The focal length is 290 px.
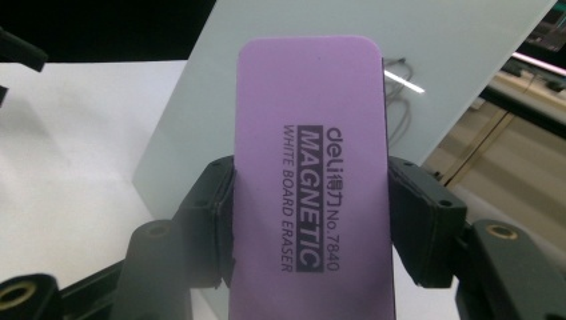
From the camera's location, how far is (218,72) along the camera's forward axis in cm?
24.5

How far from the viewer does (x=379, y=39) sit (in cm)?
17.0

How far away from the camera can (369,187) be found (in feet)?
0.283

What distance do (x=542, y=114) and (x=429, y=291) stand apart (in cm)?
87.4

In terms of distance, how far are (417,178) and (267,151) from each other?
44 millimetres

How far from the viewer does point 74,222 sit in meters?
0.255

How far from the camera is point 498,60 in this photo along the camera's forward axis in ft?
0.456

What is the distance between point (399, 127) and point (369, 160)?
0.084m

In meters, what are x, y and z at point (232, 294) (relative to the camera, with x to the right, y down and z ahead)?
(-0.015, 0.041, 0.087)

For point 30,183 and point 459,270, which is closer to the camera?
point 459,270

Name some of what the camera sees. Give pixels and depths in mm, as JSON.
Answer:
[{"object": "eraser", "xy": [310, 180], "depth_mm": 88}, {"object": "board", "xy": [429, 60], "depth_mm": 155}]

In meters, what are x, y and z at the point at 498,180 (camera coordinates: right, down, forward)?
(0.953, 0.093, 1.270)

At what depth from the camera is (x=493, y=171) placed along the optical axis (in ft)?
4.183

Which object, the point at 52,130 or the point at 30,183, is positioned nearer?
the point at 30,183

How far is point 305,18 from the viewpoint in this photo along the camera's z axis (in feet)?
0.661

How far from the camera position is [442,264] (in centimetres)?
7.2

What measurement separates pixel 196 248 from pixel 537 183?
1553 mm

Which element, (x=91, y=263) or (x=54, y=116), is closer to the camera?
(x=91, y=263)
